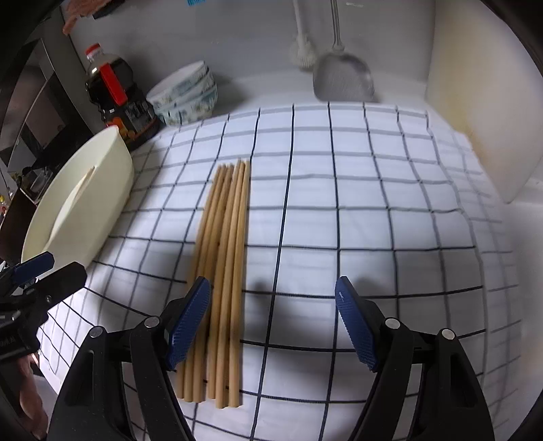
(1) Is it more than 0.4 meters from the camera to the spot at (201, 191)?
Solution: No.
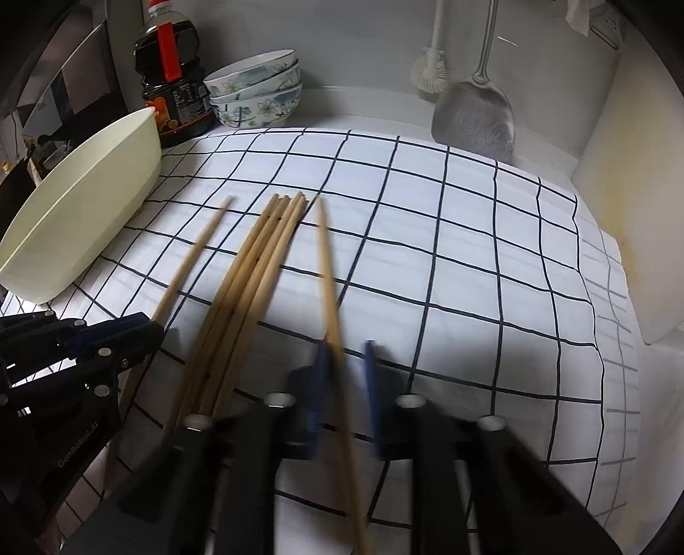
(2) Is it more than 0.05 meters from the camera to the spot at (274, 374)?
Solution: Yes.
